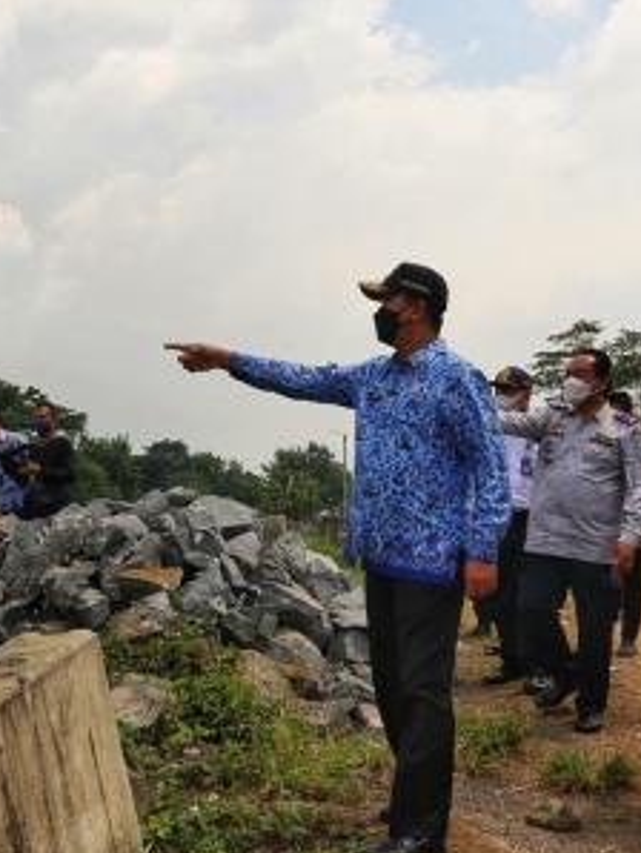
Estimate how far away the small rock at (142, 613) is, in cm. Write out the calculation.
Endpoints: (109, 636), (172, 605)
Actual span: about 40.3 cm
Span in the image = sqrt((172 - 109)^2 + (636 - 605)^2) = 70 px
Focal length: about 1260 px
Depth = focal length * actual span / span in the image = 1260 * 40.3 / 70 = 725.4 cm
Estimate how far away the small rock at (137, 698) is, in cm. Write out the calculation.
Endpoints: (110, 697), (173, 697)
Actual span: about 30.1 cm
Span in the image = 173 - 110 = 63 px
Depth = focal length * actual span / span in the image = 1260 * 30.1 / 63 = 602.0 cm
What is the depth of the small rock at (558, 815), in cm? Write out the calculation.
Endpoints: (525, 818), (582, 818)
Actual span: about 22.0 cm
Span in the image = 582 - 525 = 57 px
Depth = focal length * actual span / span in the image = 1260 * 22.0 / 57 = 486.3 cm
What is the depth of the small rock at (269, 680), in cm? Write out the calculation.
Endpoints: (239, 652), (293, 701)
Actual span: about 39.6 cm
Span in the image = sqrt((293 - 239)^2 + (701 - 652)^2) = 73 px
Depth = focal length * actual span / span in the image = 1260 * 39.6 / 73 = 683.5 cm
